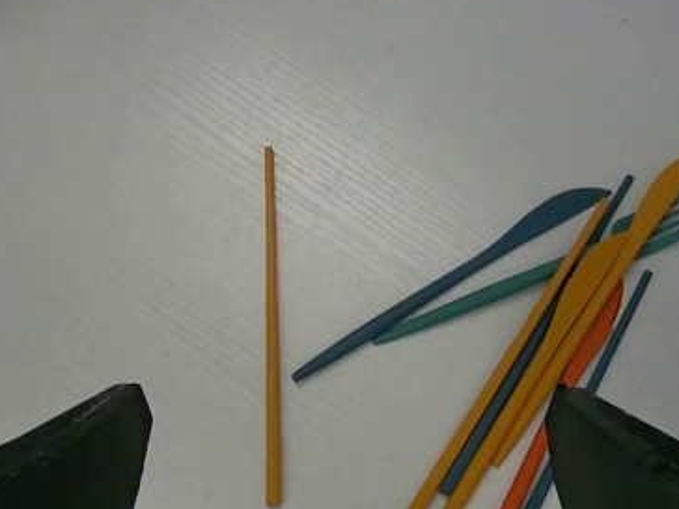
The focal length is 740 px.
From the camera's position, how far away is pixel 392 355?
1.206 ft

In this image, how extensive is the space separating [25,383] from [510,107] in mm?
295

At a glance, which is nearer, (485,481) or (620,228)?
(485,481)

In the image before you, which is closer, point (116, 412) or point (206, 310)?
point (116, 412)

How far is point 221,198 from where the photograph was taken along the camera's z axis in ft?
1.306

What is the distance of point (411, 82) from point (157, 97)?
0.141 metres

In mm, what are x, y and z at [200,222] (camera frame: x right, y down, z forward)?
(-74, -16, 396)

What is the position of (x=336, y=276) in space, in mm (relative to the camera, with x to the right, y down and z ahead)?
(-2, 12, 381)

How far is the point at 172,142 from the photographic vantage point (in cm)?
40.9

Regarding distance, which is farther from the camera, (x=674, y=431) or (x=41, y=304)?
(x=41, y=304)

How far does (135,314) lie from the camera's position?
38.6 centimetres

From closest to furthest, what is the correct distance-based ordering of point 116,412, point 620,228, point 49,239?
point 116,412 → point 620,228 → point 49,239

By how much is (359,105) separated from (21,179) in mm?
193

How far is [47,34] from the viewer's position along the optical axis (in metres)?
0.436

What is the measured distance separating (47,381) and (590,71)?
13.00 inches

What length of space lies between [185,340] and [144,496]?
81 millimetres

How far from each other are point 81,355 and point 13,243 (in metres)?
0.076

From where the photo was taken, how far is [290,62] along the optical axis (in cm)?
41.5

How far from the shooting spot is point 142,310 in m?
0.386

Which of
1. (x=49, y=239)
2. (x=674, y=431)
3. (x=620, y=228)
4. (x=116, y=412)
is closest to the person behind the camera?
(x=116, y=412)

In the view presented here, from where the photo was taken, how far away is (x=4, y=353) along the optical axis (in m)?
0.388

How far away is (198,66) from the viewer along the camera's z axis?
420 millimetres

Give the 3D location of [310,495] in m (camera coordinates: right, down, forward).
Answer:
(-0.014, 0.118, 0.354)
